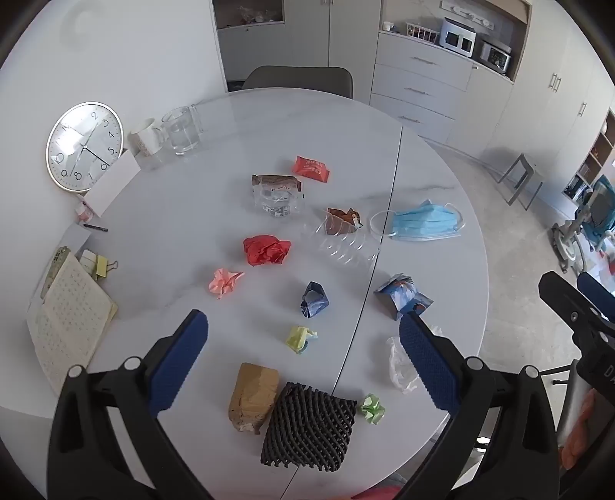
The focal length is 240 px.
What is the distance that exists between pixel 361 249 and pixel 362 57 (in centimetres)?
194.2

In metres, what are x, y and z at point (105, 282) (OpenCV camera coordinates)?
(-0.427, 0.069, 0.375)

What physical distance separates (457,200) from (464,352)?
352mm

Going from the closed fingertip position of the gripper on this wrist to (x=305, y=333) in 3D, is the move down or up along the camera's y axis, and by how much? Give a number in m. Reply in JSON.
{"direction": "down", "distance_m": 0.079}

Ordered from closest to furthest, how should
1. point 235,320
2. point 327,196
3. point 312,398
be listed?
point 312,398 < point 235,320 < point 327,196

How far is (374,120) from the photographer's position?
0.644 meters

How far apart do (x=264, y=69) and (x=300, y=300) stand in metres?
0.969

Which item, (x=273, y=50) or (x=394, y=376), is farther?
(x=273, y=50)

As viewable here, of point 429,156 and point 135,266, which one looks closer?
point 135,266

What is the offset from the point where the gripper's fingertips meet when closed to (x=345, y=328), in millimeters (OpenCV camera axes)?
(64, 81, 208)

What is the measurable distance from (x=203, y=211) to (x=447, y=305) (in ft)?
1.657

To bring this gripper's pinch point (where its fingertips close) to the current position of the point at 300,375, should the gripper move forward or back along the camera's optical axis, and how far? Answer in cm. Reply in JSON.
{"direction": "forward", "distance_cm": 17.3}

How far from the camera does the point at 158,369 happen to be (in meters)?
0.065

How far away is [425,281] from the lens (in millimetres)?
372

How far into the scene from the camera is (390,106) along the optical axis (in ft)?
5.691

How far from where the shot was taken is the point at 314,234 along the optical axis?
42.5 centimetres

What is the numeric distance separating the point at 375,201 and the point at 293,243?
193 mm

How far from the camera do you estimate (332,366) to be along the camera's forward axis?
31.0cm

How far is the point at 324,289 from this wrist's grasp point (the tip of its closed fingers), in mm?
245

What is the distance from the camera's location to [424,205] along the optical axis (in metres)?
0.401

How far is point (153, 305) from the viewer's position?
13.97 inches

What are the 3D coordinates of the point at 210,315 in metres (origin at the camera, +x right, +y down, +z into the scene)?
(-0.148, 0.103, 0.350)

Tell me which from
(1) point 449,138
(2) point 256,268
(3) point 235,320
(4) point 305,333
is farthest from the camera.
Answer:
(1) point 449,138

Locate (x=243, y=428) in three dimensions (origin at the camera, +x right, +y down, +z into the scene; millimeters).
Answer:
(-76, 227, 234)

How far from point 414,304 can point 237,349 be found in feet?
0.886

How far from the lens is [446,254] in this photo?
0.397 meters
